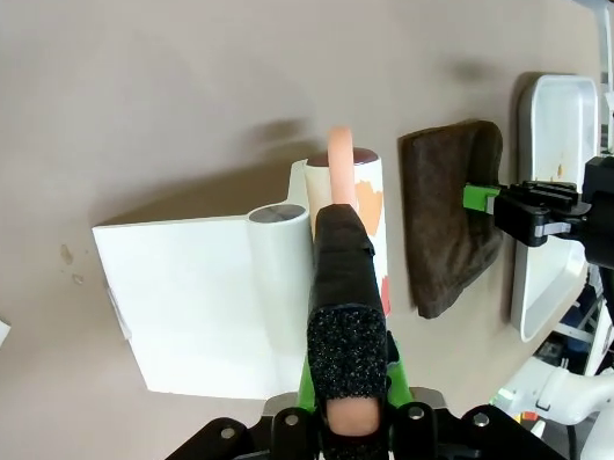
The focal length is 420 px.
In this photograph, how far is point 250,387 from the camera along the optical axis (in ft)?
0.676

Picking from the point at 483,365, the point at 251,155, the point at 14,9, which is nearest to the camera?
the point at 14,9

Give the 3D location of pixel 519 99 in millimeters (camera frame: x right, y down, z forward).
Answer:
(245, -152, 427)

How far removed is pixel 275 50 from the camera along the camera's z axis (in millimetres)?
233

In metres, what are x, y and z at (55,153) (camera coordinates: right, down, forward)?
(-0.120, -0.036, 0.173)

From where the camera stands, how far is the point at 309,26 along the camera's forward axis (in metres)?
0.243

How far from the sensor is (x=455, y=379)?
46.7 cm

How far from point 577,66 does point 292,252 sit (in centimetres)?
64.5

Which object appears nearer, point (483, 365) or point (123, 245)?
point (123, 245)

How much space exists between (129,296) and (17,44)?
137 millimetres

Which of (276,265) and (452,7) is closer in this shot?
(276,265)

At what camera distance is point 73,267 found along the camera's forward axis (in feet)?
0.621

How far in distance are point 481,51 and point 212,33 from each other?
0.281 metres

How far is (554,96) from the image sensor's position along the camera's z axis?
1.608ft

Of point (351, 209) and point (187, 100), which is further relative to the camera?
point (187, 100)

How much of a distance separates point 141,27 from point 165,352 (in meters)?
0.169

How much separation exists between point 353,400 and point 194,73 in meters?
0.180

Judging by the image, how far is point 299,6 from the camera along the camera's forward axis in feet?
0.772

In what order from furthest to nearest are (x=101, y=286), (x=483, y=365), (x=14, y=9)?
(x=483, y=365), (x=101, y=286), (x=14, y=9)

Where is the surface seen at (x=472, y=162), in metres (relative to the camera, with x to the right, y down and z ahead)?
(0.156, -0.064, 0.374)

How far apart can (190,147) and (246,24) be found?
0.077 meters

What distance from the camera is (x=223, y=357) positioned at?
0.663 feet

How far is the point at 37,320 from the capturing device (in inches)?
7.12
